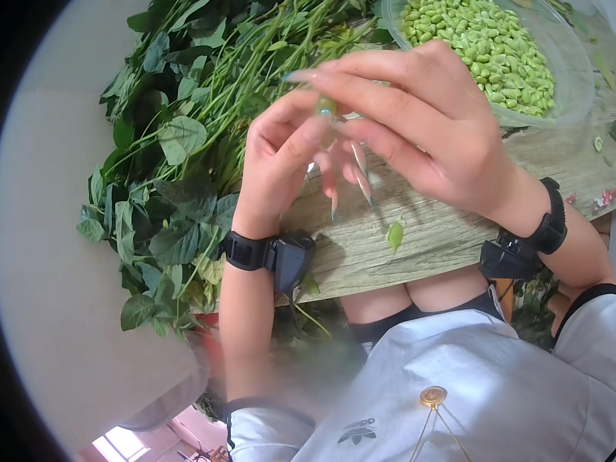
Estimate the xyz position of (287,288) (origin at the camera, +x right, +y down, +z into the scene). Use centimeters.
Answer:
(-2.4, 6.2, 25.4)

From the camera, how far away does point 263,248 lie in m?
0.24

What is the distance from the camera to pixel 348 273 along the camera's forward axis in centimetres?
25.9

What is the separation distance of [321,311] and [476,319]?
693 mm

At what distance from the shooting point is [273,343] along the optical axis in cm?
96.1

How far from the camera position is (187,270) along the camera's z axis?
1.103ft

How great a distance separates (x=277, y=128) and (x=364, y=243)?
5.81 inches

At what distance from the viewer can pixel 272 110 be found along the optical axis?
159 millimetres

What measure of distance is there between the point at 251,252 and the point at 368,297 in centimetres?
26.9

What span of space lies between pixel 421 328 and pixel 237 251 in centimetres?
32.5

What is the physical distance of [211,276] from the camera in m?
0.32

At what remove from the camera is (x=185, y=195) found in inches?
10.74

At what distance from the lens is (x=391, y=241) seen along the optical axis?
0.23 meters

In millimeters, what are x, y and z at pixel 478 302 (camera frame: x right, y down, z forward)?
(312, 137, 342)

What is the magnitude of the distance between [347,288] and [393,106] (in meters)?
0.21

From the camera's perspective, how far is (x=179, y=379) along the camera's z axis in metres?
0.45

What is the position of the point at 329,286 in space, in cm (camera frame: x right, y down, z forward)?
(2.5, 6.5, 26.9)
